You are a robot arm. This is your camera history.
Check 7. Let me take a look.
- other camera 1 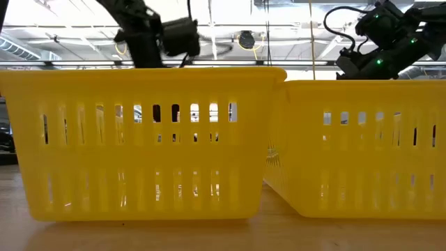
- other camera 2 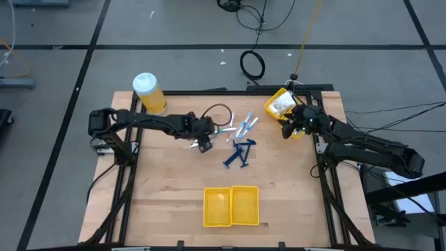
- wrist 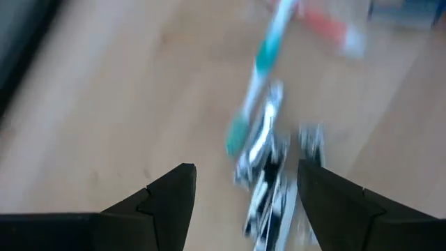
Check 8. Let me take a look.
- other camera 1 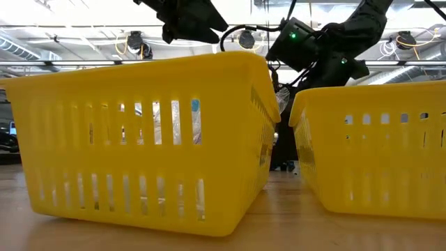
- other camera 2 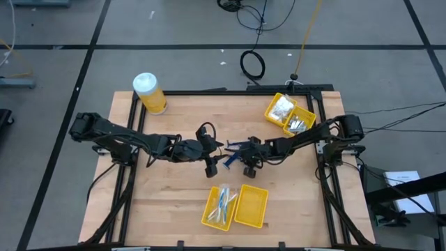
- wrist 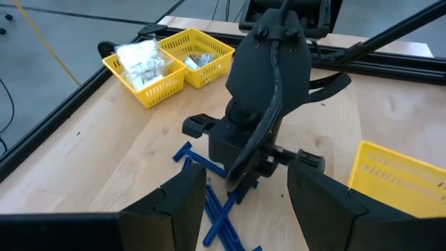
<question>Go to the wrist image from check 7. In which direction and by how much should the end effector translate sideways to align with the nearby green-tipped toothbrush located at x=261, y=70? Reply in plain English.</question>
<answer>Approximately 0.7 in right.</answer>
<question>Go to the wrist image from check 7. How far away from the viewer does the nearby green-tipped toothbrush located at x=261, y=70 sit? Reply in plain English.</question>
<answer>Roughly 6.6 in.</answer>
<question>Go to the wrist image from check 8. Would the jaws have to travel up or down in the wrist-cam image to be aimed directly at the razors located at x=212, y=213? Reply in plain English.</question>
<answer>Head down to aim at the razors located at x=212, y=213.</answer>
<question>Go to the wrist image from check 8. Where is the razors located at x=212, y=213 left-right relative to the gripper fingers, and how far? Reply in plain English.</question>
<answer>It's 1.1 in left.</answer>
